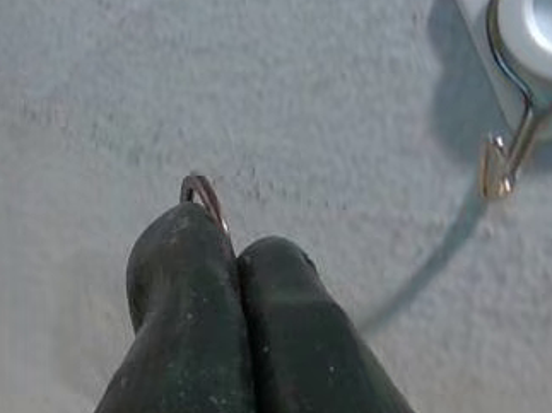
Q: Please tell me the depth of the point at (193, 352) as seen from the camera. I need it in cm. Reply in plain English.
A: The distance from the camera to the point at (193, 352) comes out to 6.5 cm.
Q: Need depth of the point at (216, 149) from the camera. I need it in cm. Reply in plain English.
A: The point at (216, 149) appears at a camera distance of 18.9 cm.
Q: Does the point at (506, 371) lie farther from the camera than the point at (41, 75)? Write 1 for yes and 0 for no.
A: 0
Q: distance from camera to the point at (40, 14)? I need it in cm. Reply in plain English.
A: Judging by eye, the point at (40, 14) is 21.6 cm from the camera.
